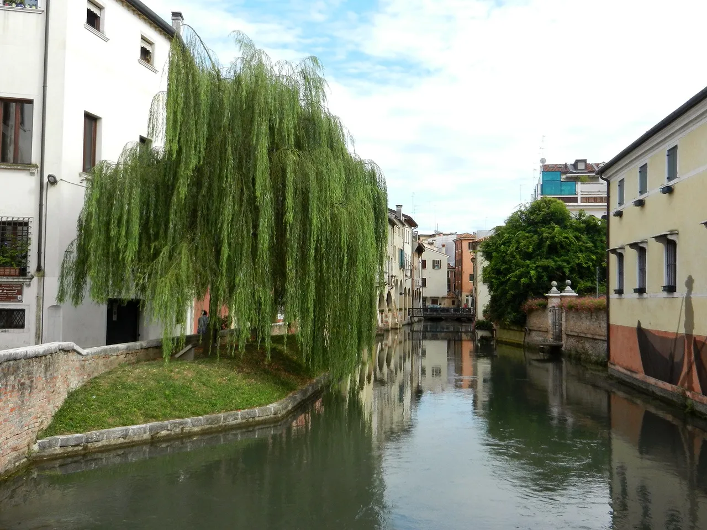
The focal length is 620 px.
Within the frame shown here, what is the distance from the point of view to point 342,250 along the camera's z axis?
1495cm

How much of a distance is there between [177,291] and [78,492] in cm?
521

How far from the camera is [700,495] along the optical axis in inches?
362

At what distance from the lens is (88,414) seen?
11.7 m

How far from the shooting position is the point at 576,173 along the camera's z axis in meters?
68.9

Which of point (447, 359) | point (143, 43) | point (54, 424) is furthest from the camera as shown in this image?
point (447, 359)

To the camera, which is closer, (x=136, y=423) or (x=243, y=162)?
(x=136, y=423)

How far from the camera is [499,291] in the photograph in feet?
138

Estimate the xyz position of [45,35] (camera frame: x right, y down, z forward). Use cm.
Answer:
(-790, -590, 1603)

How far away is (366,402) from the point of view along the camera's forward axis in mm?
17844

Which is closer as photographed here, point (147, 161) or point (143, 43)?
point (147, 161)

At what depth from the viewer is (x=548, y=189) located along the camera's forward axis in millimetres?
69125

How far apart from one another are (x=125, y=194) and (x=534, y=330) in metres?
30.3

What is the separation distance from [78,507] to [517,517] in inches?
234

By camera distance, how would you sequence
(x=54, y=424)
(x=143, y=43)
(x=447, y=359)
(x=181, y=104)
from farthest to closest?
(x=447, y=359) → (x=143, y=43) → (x=181, y=104) → (x=54, y=424)

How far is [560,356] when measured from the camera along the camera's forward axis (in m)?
33.3

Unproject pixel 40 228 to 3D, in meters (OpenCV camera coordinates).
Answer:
(-7.89, -0.91, 15.75)

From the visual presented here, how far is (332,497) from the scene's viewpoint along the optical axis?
30.2 ft

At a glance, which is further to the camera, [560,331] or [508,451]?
[560,331]

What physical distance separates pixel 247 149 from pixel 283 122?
1091 millimetres

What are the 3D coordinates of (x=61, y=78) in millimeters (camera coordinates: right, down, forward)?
(-7520, -4802, 16094)

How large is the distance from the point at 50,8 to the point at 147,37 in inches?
152

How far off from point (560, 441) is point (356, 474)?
5.02 m
